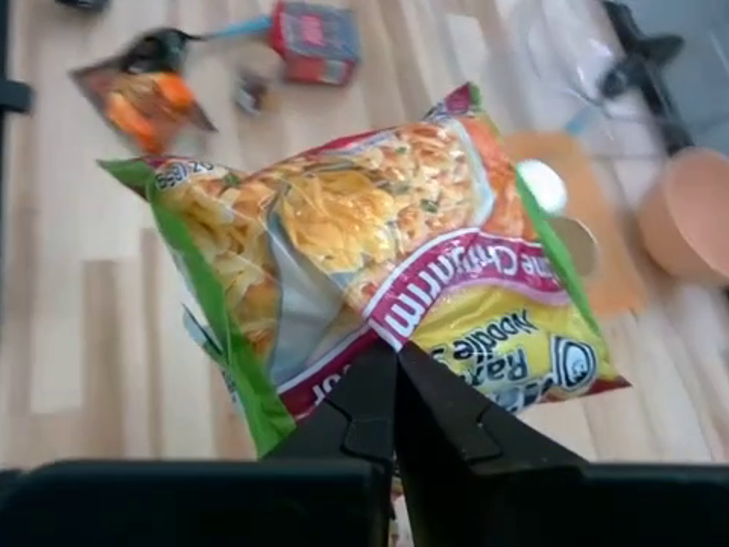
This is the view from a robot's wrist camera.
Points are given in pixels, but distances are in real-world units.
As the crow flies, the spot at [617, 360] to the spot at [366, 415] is 50.7 cm.
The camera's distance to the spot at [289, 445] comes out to 6.2 cm.
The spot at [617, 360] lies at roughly 50.5 cm from the camera.
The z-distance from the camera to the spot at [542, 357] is 12.5 cm.
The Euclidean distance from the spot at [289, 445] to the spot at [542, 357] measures 8.3 cm.
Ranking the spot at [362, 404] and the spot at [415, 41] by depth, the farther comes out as the spot at [415, 41].
